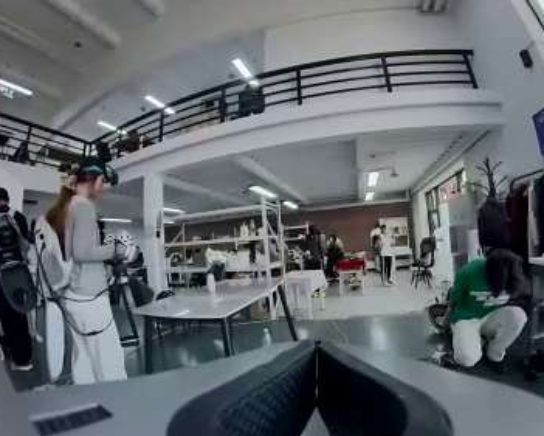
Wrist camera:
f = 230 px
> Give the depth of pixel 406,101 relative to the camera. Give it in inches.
95.5
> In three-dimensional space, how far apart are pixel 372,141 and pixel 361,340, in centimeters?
300.0
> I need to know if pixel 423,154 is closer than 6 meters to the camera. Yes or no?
yes
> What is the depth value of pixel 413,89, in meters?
2.694
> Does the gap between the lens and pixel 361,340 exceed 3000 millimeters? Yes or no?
no
